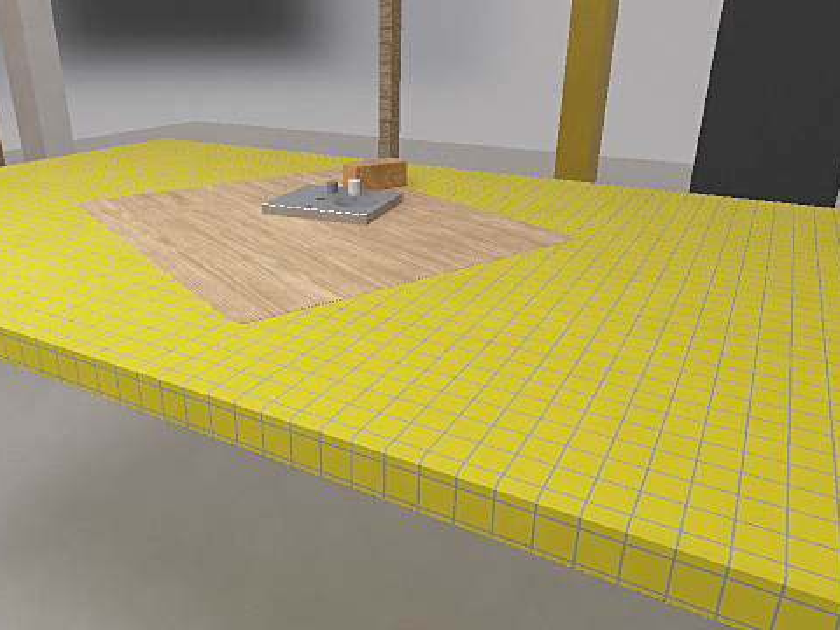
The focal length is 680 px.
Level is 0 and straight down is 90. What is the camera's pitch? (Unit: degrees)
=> 23
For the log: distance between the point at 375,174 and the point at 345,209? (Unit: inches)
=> 5
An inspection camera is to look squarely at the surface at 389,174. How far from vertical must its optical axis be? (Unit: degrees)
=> 90
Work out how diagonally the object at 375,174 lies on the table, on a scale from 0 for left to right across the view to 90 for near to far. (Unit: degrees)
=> 35
